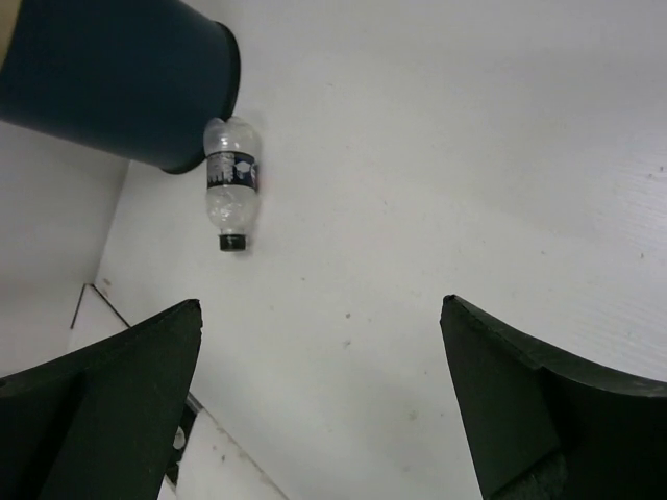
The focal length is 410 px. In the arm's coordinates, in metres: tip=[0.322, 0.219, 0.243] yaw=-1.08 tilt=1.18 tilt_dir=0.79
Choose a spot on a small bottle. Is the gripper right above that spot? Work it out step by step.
Small bottle: at (231, 188)
Spot straight below the gripper: (495, 322)
Error right in the picture ≈ -0.257 m
Error up in the picture ≈ 0.156 m
Picture right, in the arm's axes = (cos(yaw), sin(yaw)) = (cos(-1.08), sin(-1.08)) = (0.471, -0.882)
Picture up, in the arm's axes = (-sin(yaw), cos(yaw)) = (0.882, 0.471)
Move = error right × picture right + error up × picture up = -0.257 × (0.471, -0.882) + 0.156 × (0.882, 0.471) = (0.017, 0.300) m
Goal = tip + move = (0.322, 0.219) + (0.017, 0.300) = (0.339, 0.519) m
Distance to move = √(0.017² + 0.300²) = 0.300 m
Lined up (within 0.02 m)? 0.300 ≥ 0.02, so no
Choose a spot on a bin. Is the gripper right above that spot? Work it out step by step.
Bin: at (115, 73)
Spot straight below the gripper: (495, 322)
Error right in the picture ≈ -0.325 m
Error up in the picture ≈ 0.271 m
Picture right, in the arm's axes = (cos(yaw), sin(yaw)) = (cos(-1.08), sin(-1.08)) = (0.471, -0.882)
Picture up, in the arm's axes = (-sin(yaw), cos(yaw)) = (0.882, 0.471)
Move = error right × picture right + error up × picture up = -0.325 × (0.471, -0.882) + 0.271 × (0.882, 0.471) = (0.086, 0.414) m
Goal = tip + move = (0.322, 0.219) + (0.086, 0.414) = (0.408, 0.633) m
Distance to move = √(0.086² + 0.414²) = 0.423 m
Lined up (within 0.02 m)? 0.423 ≥ 0.02, so no
